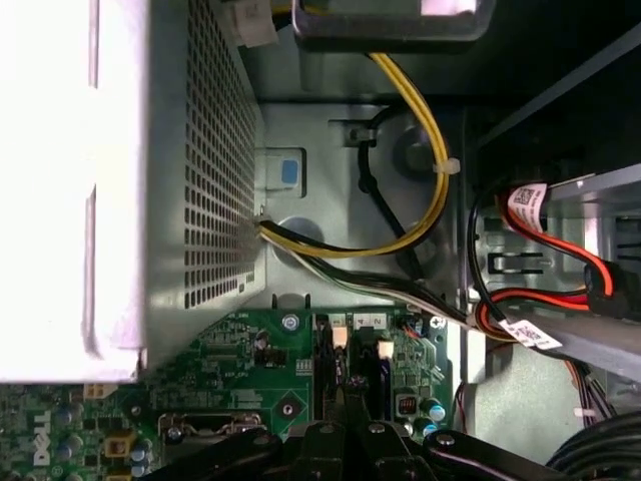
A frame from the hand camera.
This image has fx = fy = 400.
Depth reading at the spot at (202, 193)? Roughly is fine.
The distance from the camera to the spot at (202, 193) is 0.09 m.

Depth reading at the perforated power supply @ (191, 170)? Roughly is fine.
The distance from the camera to the perforated power supply @ (191, 170) is 0.08 m.

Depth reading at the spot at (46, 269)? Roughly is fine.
The distance from the camera to the spot at (46, 269) is 0.06 m.

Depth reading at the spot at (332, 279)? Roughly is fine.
The distance from the camera to the spot at (332, 279) is 0.19 m.

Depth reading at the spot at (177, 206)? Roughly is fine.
The distance from the camera to the spot at (177, 206) is 0.07 m.

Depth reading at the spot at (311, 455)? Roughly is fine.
The distance from the camera to the spot at (311, 455) is 0.09 m.

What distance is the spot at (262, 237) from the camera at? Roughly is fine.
The spot at (262, 237) appears at a camera distance of 0.20 m.

